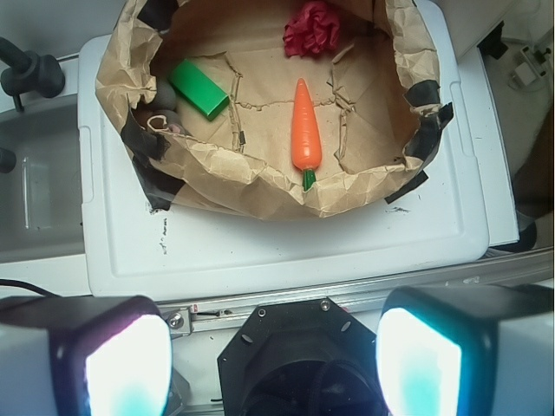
sensor-to-point column 292, row 81 distance: 11.8 in
the red paper depth: 11.1 in
